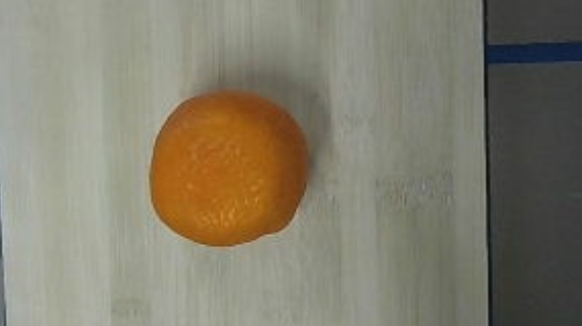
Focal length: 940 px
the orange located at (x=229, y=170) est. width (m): 0.072
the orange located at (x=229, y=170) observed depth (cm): 41.2
